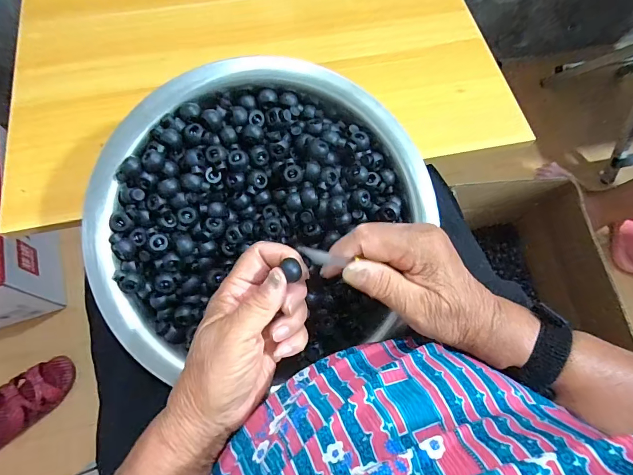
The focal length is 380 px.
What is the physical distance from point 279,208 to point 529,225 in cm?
64.9

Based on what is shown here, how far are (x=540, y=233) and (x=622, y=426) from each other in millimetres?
581

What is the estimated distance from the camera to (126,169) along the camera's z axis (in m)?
0.305

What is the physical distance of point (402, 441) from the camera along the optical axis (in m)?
0.203

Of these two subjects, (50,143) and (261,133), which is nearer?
(261,133)

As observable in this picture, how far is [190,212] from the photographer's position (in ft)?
1.049

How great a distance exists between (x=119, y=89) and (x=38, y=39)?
129mm

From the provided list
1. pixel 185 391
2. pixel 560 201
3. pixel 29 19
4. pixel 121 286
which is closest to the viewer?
pixel 185 391

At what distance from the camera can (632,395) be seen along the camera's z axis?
23.6 centimetres

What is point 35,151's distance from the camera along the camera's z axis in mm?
420

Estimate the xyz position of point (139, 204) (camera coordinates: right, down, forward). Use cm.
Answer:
(-14.9, -2.8, 31.9)

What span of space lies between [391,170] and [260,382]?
0.211 meters

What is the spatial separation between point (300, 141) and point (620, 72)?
117.7 centimetres

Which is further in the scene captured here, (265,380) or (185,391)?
(265,380)

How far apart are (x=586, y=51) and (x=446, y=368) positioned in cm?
118.7

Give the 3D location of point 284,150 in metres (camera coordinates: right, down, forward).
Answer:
(-0.027, -0.074, 0.322)

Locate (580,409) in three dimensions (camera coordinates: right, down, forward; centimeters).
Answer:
(17.2, 11.2, 24.6)

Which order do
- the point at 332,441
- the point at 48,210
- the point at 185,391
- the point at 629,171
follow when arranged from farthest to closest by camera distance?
1. the point at 629,171
2. the point at 48,210
3. the point at 185,391
4. the point at 332,441

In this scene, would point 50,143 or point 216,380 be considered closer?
point 216,380

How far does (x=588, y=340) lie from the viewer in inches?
10.35

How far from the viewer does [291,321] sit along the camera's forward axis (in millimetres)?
276

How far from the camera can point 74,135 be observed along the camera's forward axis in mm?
435

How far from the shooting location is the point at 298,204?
0.325m
